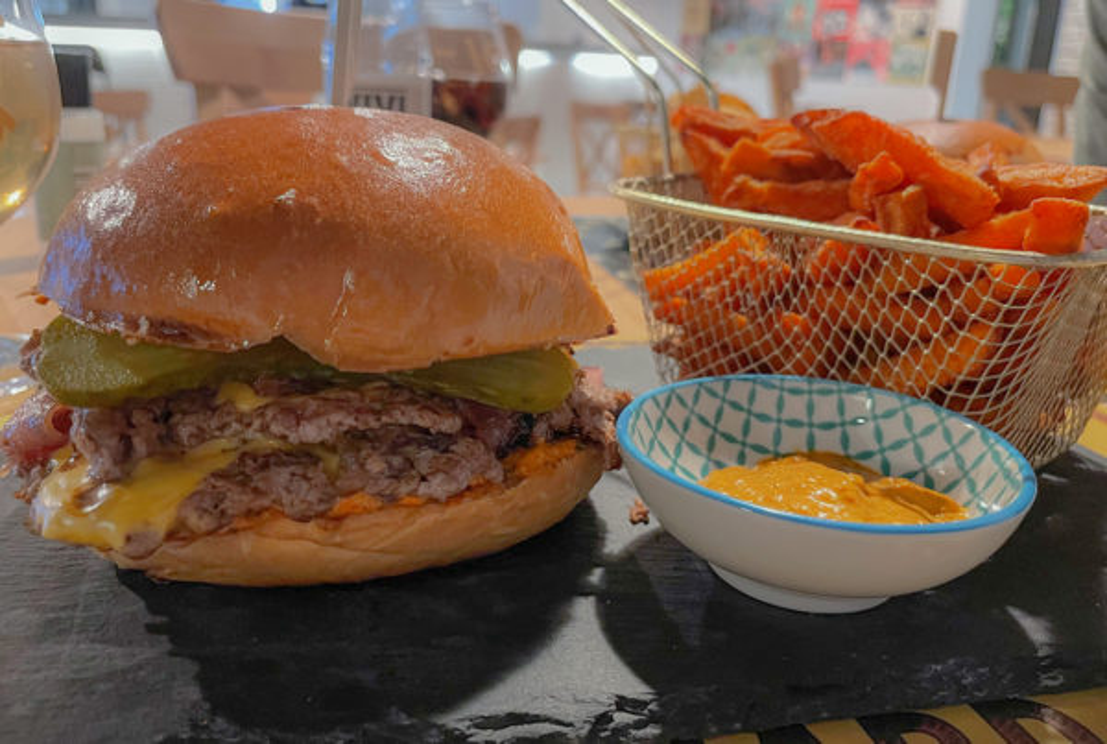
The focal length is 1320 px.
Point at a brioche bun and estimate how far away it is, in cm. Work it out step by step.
Pixel: (325, 240)
Edges: (54, 235), (585, 263)
Size in pixels = sqrt((585 - 54)**2 + (263 - 235)**2) = 532 px
Physical size ~ 10.6 cm
Depth = focal length * physical size / size in pixels = 1320 * 10.6 / 532 = 26.3 cm
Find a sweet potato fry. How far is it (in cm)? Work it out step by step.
Pixel: (908, 156)
Edges: (799, 113), (995, 207)
Size in pixels = sqrt((995 - 799)**2 + (207 - 113)**2) = 217 px
Physical size ~ 5.3 cm
Depth = focal length * physical size / size in pixels = 1320 * 5.3 / 217 = 32.2 cm
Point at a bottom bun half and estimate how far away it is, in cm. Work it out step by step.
Pixel: (377, 536)
Edges: (119, 565), (602, 473)
Size in pixels = sqrt((602 - 119)**2 + (565 - 473)**2) = 492 px
Physical size ~ 10.1 cm
Depth = focal length * physical size / size in pixels = 1320 * 10.1 / 492 = 27.1 cm
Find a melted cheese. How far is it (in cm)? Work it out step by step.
Pixel: (128, 493)
Edges: (35, 521), (286, 445)
Size in pixels = sqrt((286 - 35)**2 + (521 - 445)**2) = 262 px
Physical size ~ 5.2 cm
Depth = focal length * physical size / size in pixels = 1320 * 5.2 / 262 = 26.2 cm
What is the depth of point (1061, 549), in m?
0.31
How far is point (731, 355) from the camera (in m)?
0.36
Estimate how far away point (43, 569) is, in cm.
28.3
